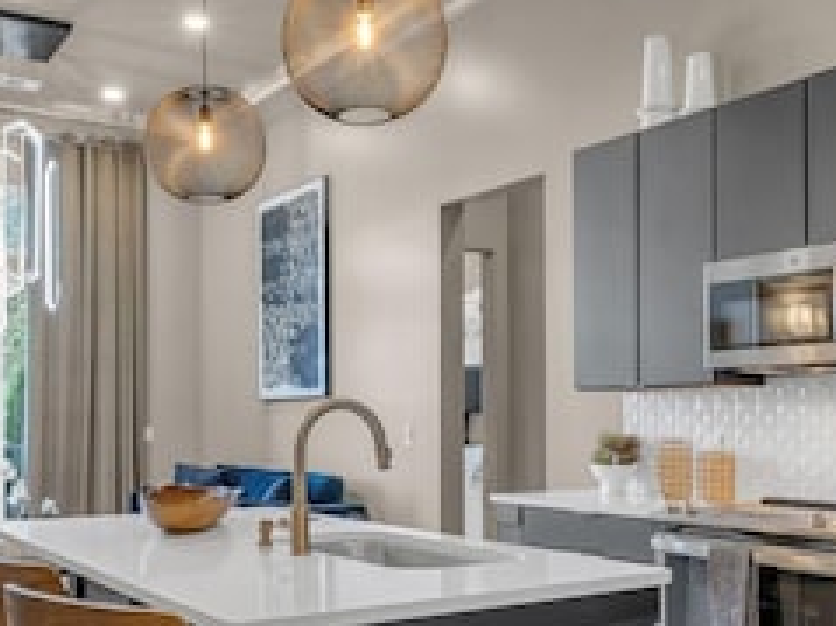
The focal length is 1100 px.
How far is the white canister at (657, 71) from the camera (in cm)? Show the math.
Opposite edges: (657, 34), (657, 118)
Real size ≈ 32.8 cm
Apparent size = 118 - 34 = 84 px
Depth = focal length × real size / apparent size = 1100 × 32.8 / 84 = 429.5 cm
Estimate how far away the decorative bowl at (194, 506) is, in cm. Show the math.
Opposite edges: (145, 506), (230, 509)
Real size ≈ 25.3 cm
Apparent size = √((230 - 145)² + (509 - 506)²) = 85 px
Depth = focal length × real size / apparent size = 1100 × 25.3 / 85 = 327.4 cm
